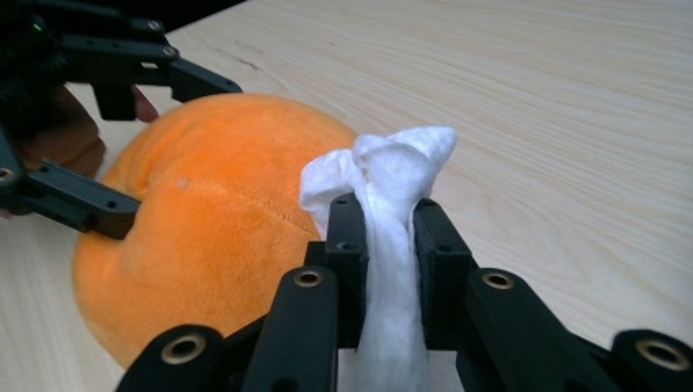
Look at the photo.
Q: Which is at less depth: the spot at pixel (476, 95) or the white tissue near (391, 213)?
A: The white tissue near (391, 213) is the nearer one.
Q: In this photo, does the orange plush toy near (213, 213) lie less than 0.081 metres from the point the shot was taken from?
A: no
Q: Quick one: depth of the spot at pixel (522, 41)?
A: Looks like 0.331 metres.
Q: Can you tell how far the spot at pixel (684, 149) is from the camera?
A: Maybe 0.213 metres.
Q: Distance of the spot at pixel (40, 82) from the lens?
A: Close to 0.162 metres.
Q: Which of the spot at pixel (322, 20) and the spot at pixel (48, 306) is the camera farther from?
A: Looks like the spot at pixel (322, 20).
